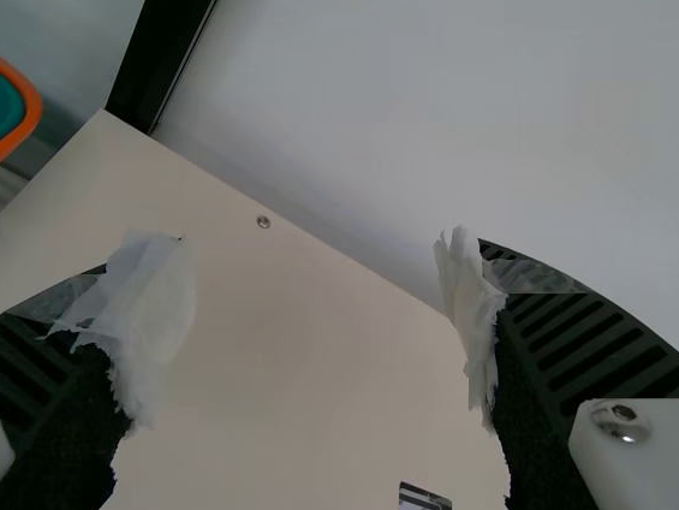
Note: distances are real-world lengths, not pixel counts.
**I'm wondering how far point x=233, y=48 is from point x=69, y=78. No need to be exact.**
165 mm

**camera to point x=326, y=111 distance pls
No need to be exact.**
446 mm

**Find the distance between point x=138, y=72 and the camera. No need to be exact.**
398 mm

**Which has the larger distance to the camera, point x=233, y=48 or point x=292, y=165?**
Point x=292, y=165

